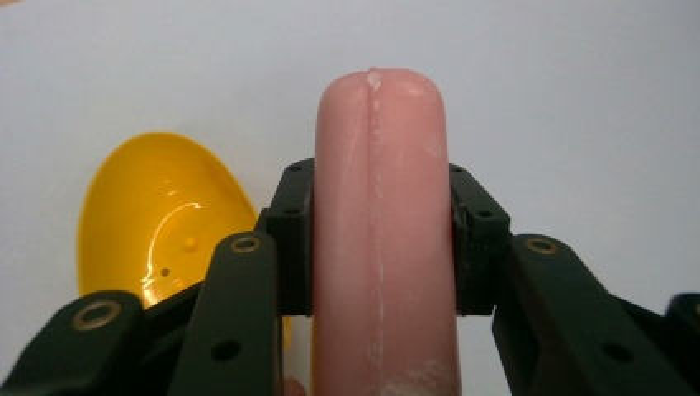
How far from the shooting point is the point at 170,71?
0.768 ft

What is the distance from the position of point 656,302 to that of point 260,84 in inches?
10.91

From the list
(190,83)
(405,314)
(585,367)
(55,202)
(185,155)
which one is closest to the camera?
(585,367)

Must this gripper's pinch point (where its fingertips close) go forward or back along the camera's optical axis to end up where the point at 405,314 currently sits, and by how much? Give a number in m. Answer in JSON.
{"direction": "back", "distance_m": 0.035}

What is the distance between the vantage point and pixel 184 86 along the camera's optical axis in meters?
0.231

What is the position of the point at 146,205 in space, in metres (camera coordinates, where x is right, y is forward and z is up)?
(-0.099, 0.172, -0.003)

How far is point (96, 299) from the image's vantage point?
6.2 cm

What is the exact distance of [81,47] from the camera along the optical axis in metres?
0.233

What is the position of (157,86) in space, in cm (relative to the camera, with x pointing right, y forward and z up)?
(-12.4, 22.9, 7.2)

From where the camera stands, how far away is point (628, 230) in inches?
8.82

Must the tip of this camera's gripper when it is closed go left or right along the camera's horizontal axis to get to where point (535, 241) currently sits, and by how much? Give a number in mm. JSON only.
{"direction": "right", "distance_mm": 36}

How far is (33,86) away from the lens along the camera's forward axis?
0.719ft

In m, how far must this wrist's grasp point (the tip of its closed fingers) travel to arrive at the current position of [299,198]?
0.027

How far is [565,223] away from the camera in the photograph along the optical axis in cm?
22.1

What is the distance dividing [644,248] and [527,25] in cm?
18.4

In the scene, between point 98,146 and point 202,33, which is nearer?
point 98,146

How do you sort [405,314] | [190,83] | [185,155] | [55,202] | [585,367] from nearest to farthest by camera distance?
[585,367] → [405,314] → [185,155] → [55,202] → [190,83]

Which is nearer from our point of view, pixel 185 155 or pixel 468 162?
pixel 185 155

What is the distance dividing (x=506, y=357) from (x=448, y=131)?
183mm

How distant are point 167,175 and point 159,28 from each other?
0.448 ft

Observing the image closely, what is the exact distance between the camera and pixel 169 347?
2.51 inches

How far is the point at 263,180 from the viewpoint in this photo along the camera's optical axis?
213 mm

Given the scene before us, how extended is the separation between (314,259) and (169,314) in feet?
0.104

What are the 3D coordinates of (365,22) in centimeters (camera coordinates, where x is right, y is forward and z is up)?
(1.2, 26.7, 13.2)

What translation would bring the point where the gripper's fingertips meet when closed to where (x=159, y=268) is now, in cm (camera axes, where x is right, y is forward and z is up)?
(-9.9, 6.8, -3.9)

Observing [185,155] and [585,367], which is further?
[185,155]

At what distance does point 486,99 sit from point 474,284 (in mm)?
204
